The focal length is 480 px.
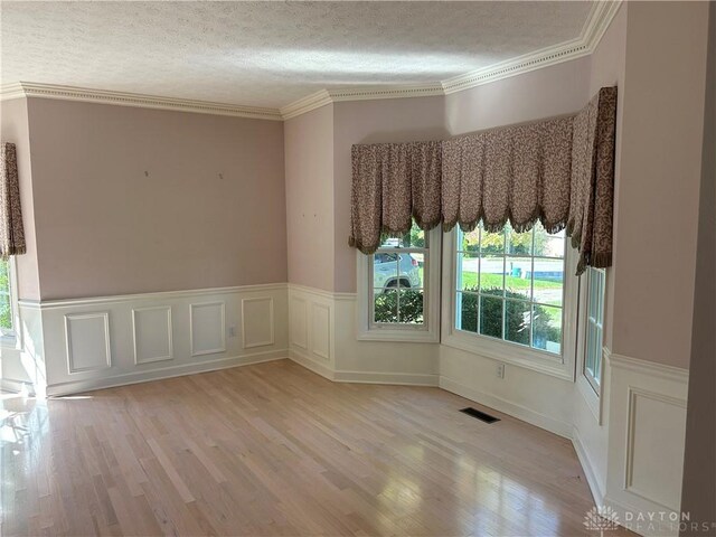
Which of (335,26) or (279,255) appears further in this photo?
(279,255)

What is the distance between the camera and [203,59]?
139 inches

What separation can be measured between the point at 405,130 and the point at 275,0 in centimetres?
199

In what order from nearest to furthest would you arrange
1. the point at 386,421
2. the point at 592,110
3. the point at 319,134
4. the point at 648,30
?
1. the point at 648,30
2. the point at 592,110
3. the point at 386,421
4. the point at 319,134

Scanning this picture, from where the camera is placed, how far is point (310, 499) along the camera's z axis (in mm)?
2695

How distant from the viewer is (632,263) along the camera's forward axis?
237cm

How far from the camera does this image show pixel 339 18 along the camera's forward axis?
2.81m

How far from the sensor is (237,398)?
4293mm

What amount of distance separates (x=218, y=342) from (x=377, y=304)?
71.5 inches

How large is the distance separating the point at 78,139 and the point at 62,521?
326 cm

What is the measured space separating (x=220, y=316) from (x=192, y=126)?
198 cm

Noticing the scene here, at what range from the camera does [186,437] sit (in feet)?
11.5

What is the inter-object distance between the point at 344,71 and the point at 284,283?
252cm

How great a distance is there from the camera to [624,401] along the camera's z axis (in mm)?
2443

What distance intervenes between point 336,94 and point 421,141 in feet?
2.98

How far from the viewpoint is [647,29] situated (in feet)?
7.41

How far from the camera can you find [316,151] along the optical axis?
4.82 m

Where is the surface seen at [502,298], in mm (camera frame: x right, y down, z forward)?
(1185, 242, 3934)

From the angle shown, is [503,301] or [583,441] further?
[503,301]

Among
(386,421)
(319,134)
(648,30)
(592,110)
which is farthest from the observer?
(319,134)

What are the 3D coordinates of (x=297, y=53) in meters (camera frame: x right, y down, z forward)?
(-0.43, -1.52, 3.39)

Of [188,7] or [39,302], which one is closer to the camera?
[188,7]

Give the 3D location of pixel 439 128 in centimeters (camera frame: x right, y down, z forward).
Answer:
(72, -125, 427)
